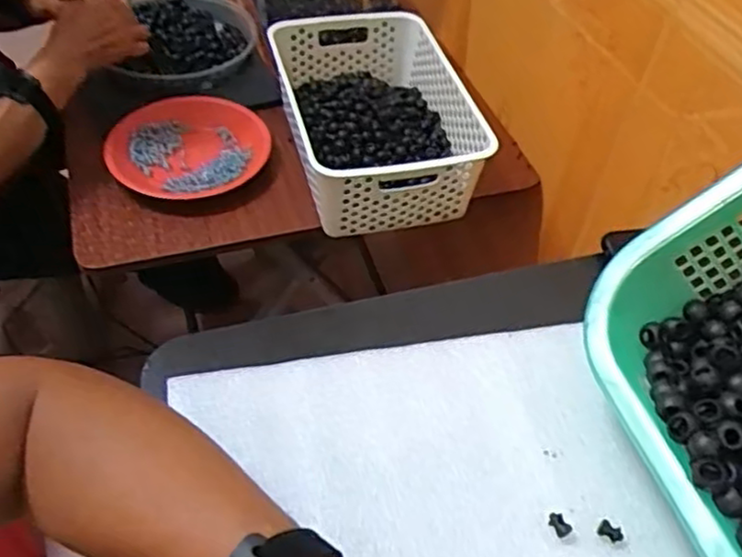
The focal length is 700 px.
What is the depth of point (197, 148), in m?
0.85
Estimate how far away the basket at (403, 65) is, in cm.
85.0
